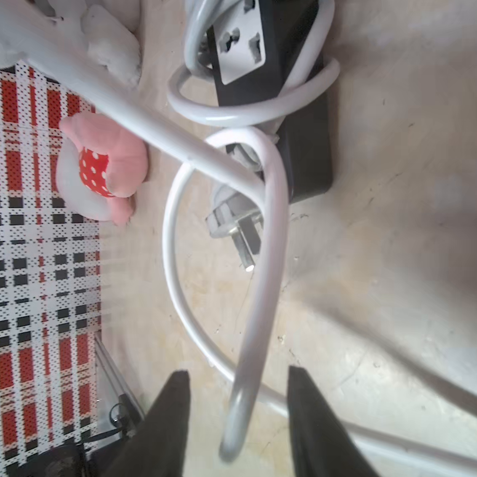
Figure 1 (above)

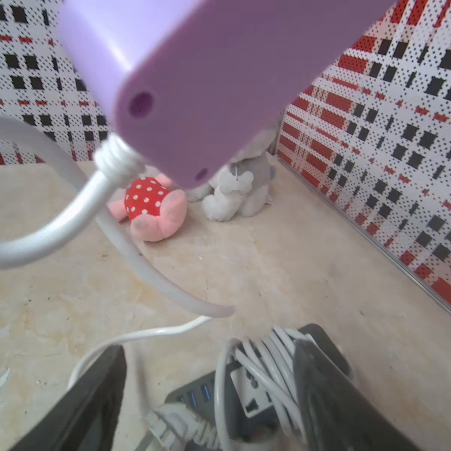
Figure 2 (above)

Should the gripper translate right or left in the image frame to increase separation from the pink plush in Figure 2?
right
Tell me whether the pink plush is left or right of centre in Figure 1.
left
